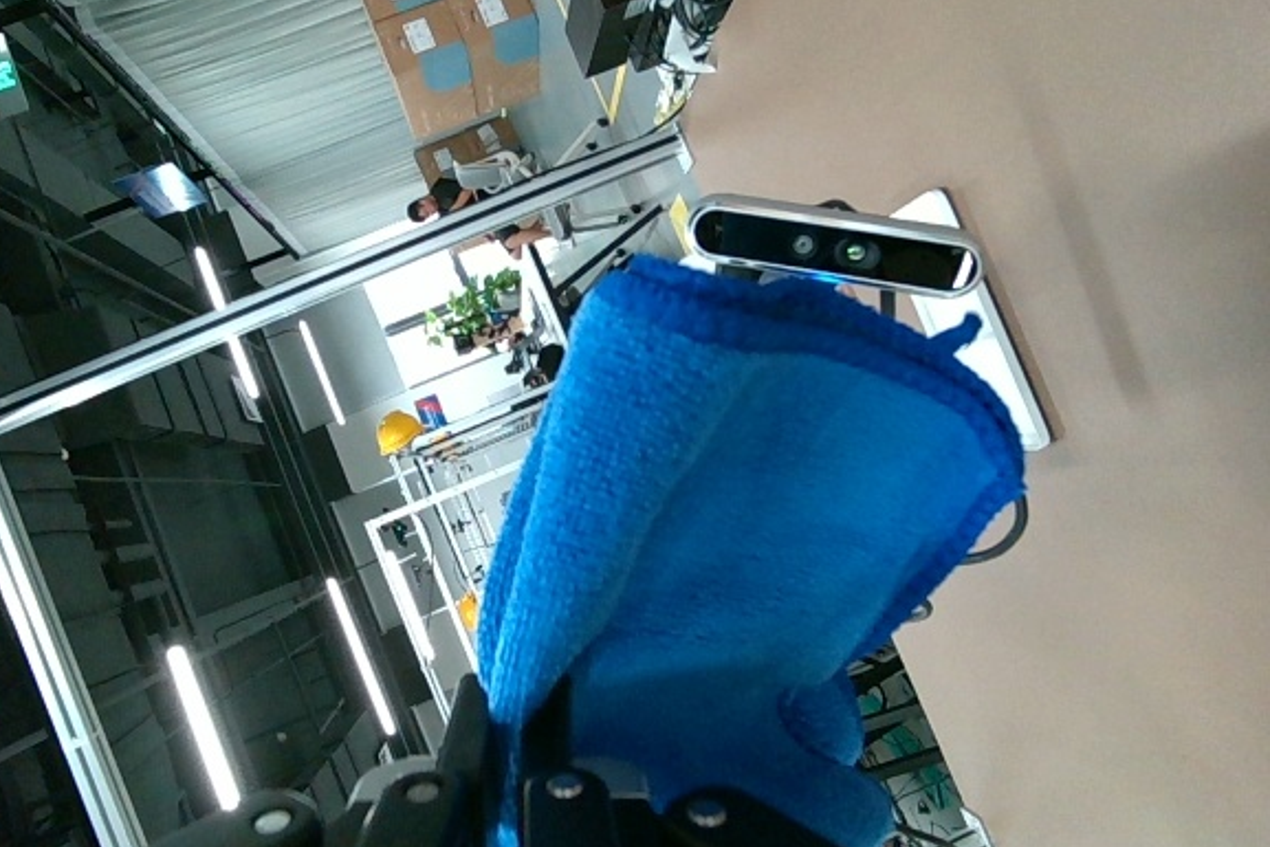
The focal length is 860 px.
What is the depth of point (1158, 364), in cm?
57.6
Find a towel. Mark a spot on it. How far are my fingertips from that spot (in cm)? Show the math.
Where the fingertips would meet: pixel (515, 720), depth ~ 16.4 cm
Towel: pixel (764, 467), depth ~ 14.7 cm
Forward = object depth - fingertip depth = 14.7 - 16.4 = -1.7 cm
Right of the fingertips ~ 4.4 cm
Down from the fingertips ~ -5.0 cm
Distance = sqrt(forward**2 + right**2 + down**2) = sqrt((-1.7)**2 + 4.4**2 + (-5.0)**2) = 6.9 cm
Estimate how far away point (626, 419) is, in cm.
13.3
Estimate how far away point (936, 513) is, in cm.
15.5
